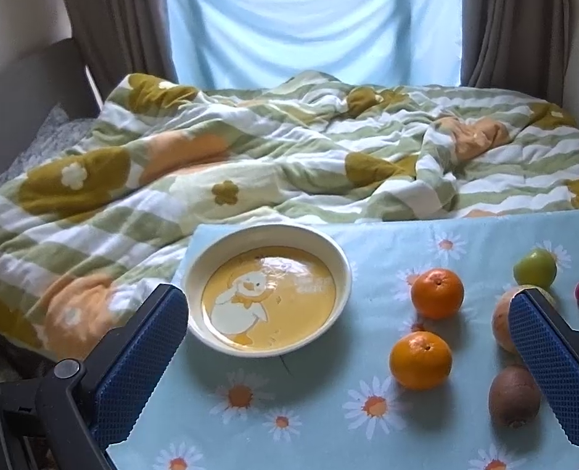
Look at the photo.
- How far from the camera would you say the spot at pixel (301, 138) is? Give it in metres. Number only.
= 1.054
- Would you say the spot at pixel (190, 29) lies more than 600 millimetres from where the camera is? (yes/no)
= yes
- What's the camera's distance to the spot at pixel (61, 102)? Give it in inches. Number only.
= 52.6
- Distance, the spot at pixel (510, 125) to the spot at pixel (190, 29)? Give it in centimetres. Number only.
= 140.2
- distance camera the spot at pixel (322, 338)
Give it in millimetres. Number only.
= 405
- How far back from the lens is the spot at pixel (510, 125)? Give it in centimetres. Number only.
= 98.4
